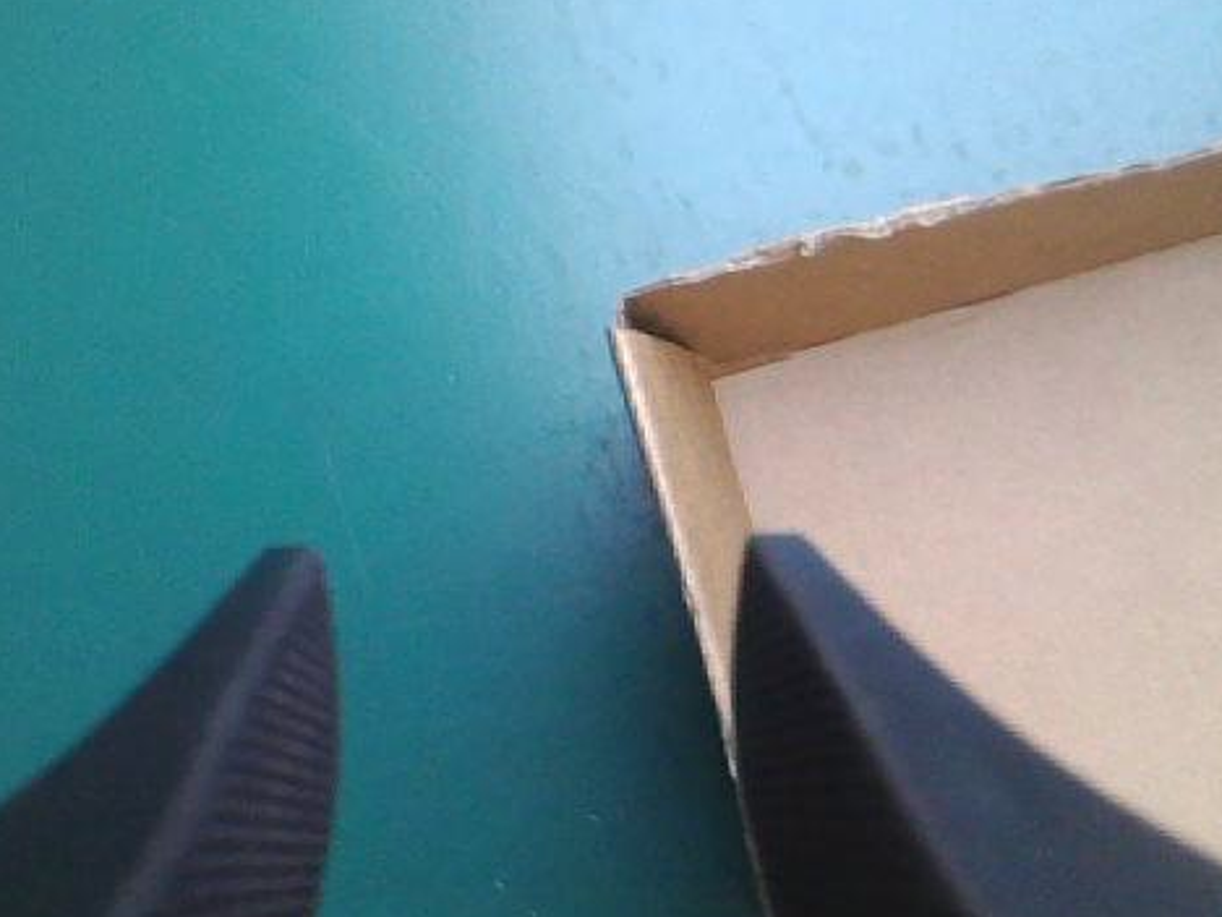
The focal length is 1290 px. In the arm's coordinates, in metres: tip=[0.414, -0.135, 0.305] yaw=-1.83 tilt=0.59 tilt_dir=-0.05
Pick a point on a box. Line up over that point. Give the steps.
Box: pixel (1058, 414)
Going straight down, the gripper lands at: (652, 593)
Offset right in the picture ≈ 0.102 m
Offset up in the picture ≈ 0.041 m
Picture right, in the arm's axes = (cos(yaw), sin(yaw)) = (cos(-1.83), sin(-1.83)) = (-0.256, -0.967)
Picture up, in the arm's axes = (-sin(yaw), cos(yaw)) = (0.967, -0.256)
Move = offset right × picture right + offset up × picture up = 0.102 × (-0.256, -0.967) + 0.041 × (0.967, -0.256) = (0.014, -0.109) m
Goal = tip + move = (0.414, -0.135) + (0.014, -0.109) = (0.428, -0.244) m
Distance to move = √(0.014² + (-0.109)²) = 0.110 m
Lined up to begin with (within 0.02 m)? 0.110 ≥ 0.02, so no
